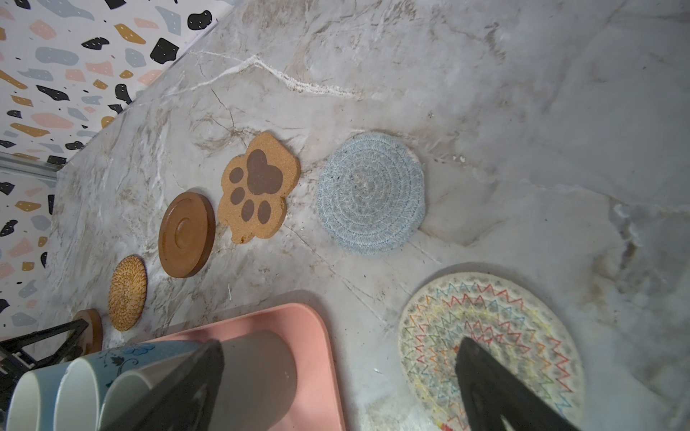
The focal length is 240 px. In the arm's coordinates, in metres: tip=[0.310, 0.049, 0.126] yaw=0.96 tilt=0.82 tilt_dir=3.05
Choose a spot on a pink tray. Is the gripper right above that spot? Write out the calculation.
Pink tray: at (314, 412)
Where the gripper would land: (405, 314)
Offset right in the picture ≈ -0.084 m
Offset up in the picture ≈ -0.082 m
Picture right, in the arm's axes = (cos(yaw), sin(yaw)) = (cos(0.96), sin(0.96)) = (0.574, 0.819)
Picture up, in the arm's axes = (-sin(yaw), cos(yaw)) = (-0.819, 0.574)
Move = offset right × picture right + offset up × picture up = -0.084 × (0.574, 0.819) + (-0.082) × (-0.819, 0.574) = (0.019, -0.116) m
New position = tip + move = (0.310, 0.049) + (0.019, -0.116) = (0.329, -0.067) m
Length of the move = √(0.019² + (-0.116)²) = 0.118 m
Lined up (within 0.02 m)? 0.118 ≥ 0.02, so no
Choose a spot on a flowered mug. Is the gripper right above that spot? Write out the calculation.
Flowered mug: at (92, 373)
Where the gripper would land: (405, 314)
Offset right in the picture ≈ -0.220 m
Offset up in the picture ≈ -0.044 m
Picture right, in the arm's axes = (cos(yaw), sin(yaw)) = (cos(0.96), sin(0.96)) = (0.574, 0.819)
Picture up, in the arm's axes = (-sin(yaw), cos(yaw)) = (-0.819, 0.574)
Move = offset right × picture right + offset up × picture up = -0.220 × (0.574, 0.819) + (-0.044) × (-0.819, 0.574) = (-0.090, -0.205) m
New position = tip + move = (0.310, 0.049) + (-0.090, -0.205) = (0.220, -0.156) m
Length of the move = √((-0.090)² + (-0.205)²) = 0.224 m
Lined up (within 0.02 m)? 0.224 ≥ 0.02, so no
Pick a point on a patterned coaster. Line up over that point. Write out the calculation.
Patterned coaster: at (370, 193)
Where the gripper would land: (405, 314)
Offset right in the picture ≈ -0.027 m
Offset up in the picture ≈ 0.095 m
Picture right, in the arm's axes = (cos(yaw), sin(yaw)) = (cos(0.96), sin(0.96)) = (0.574, 0.819)
Picture up, in the arm's axes = (-sin(yaw), cos(yaw)) = (-0.819, 0.574)
Move = offset right × picture right + offset up × picture up = -0.027 × (0.574, 0.819) + 0.095 × (-0.819, 0.574) = (-0.093, 0.032) m
New position = tip + move = (0.310, 0.049) + (-0.093, 0.032) = (0.217, 0.081) m
Length of the move = √((-0.093)² + 0.032²) = 0.098 m
Already lined up (within 0.02 m)? 0.098 ≥ 0.02, so no
